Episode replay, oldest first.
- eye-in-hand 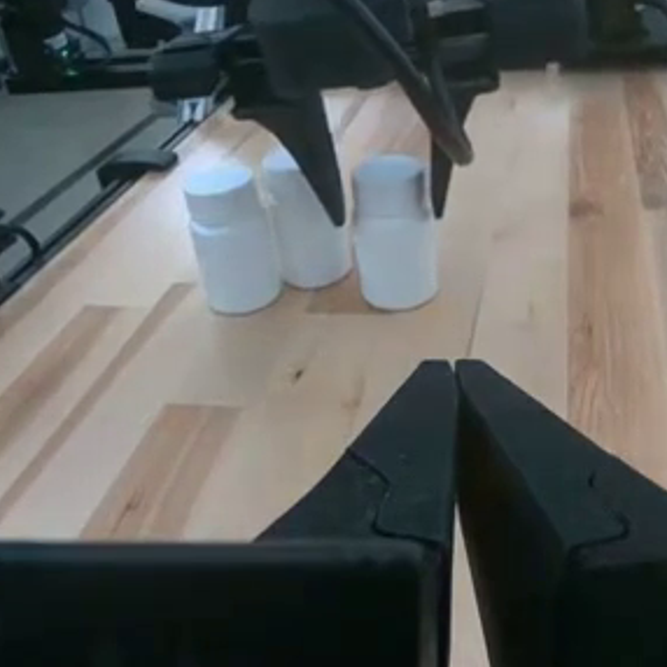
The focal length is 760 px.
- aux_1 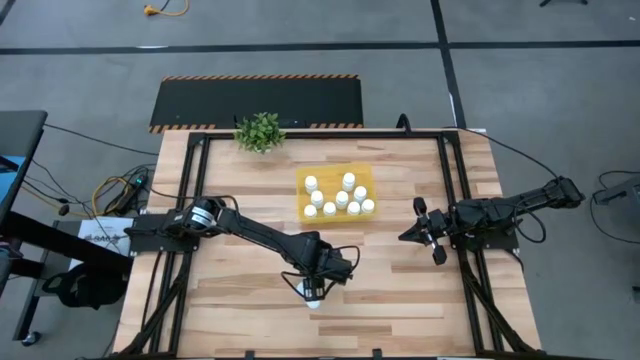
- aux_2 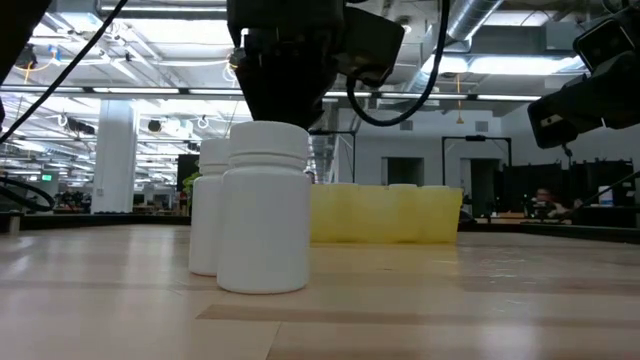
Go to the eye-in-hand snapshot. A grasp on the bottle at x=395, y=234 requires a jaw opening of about 4.1 centimeters.
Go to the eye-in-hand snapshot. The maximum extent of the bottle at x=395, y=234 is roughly 7.7 centimeters.
